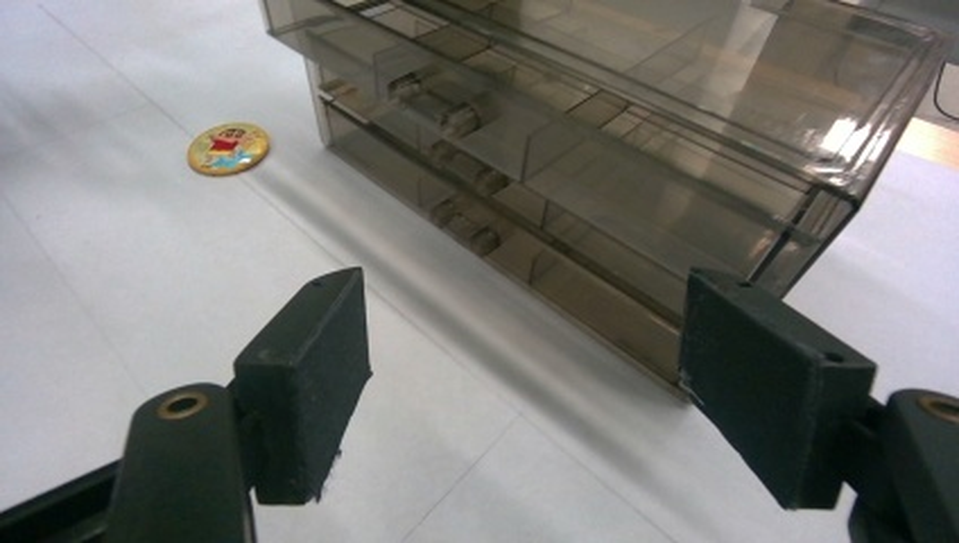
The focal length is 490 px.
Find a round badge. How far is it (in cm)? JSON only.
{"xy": [231, 148], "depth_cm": 27.2}
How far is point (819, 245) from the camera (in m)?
0.119
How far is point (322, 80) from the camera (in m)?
0.246
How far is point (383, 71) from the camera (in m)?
0.191
